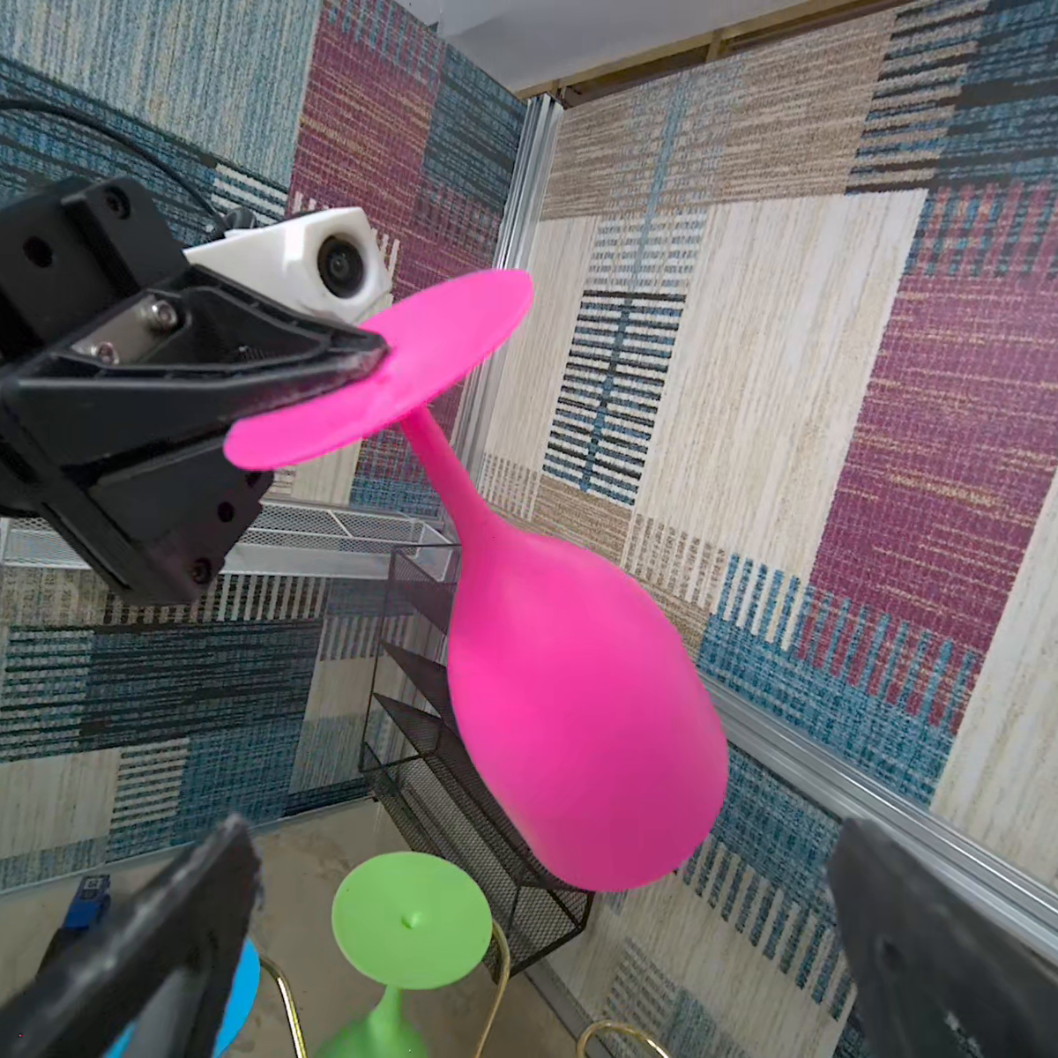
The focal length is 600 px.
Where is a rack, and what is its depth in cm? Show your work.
Position in the image: (550, 909)
Endpoints: (383, 603), (531, 964)
Size in the image = sqrt((531 - 383)^2 + (964 - 603)^2) = 390 px
True size ≈ 45.9 cm
Depth = focal length * true size / size in the image = 600 * 45.9 / 390 = 70.6 cm
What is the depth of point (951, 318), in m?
0.441
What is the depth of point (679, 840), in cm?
18.0
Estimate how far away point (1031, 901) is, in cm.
36.8
